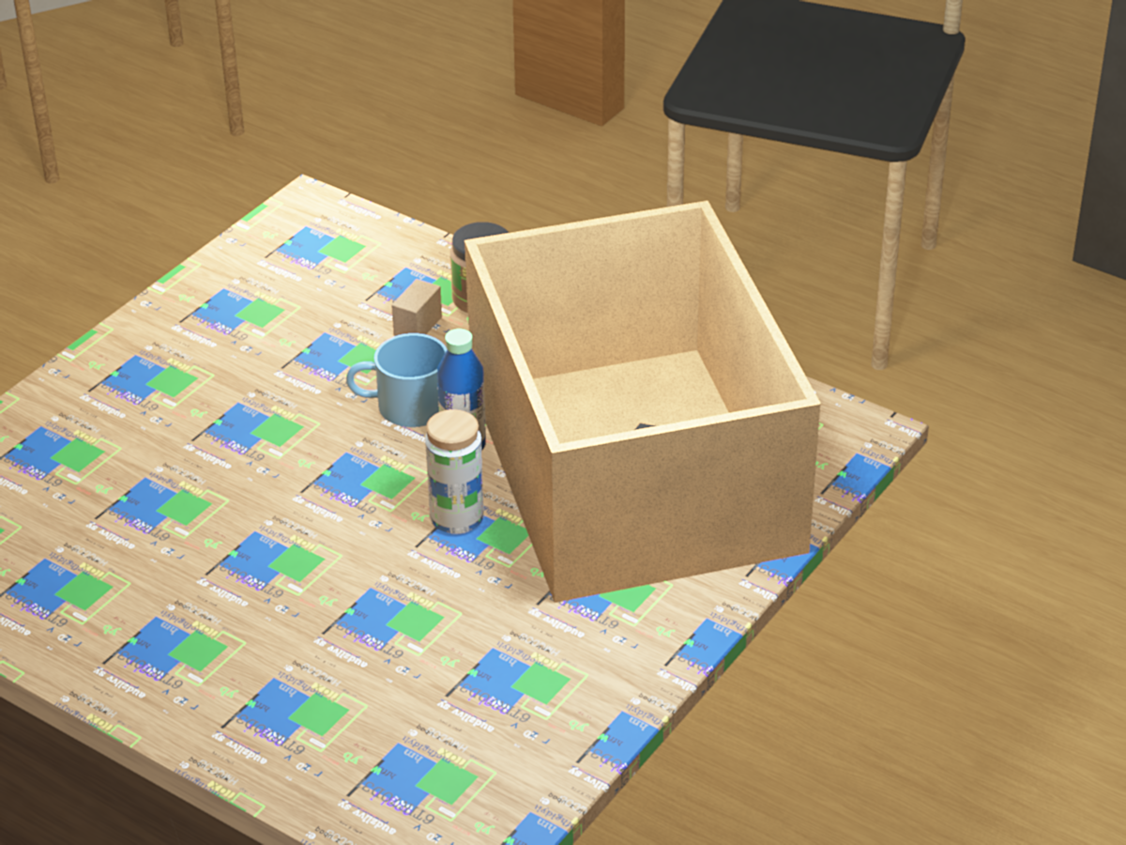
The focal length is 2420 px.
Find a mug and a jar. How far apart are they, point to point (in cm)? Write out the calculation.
Mug: at (403, 378), depth ≈ 288.4 cm
Jar: at (454, 471), depth ≈ 271.5 cm
Offset in the image plane ≈ 12.7 cm
Depth offset = 288.4 - 271.5 = 16.9 cm
Total distance = √(offset in the image plane² + depth offset²) = √(12.7² + 16.9²) = 21.1 cm
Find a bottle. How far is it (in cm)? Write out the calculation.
Location: (462, 379)
Opposite edges: (438, 391), (483, 389)
Size in pixels = √((483 - 438)² + (391 - 389)²) = 45 px
Actual size ≈ 5.3 cm
Distance = focal length × actual size / size in pixels = 2420 × 5.3 / 45 = 285.0 cm
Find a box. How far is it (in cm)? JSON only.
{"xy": [417, 309], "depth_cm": 303.1}
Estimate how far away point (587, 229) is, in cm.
287.5
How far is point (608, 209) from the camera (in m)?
4.61
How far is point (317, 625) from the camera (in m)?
2.67
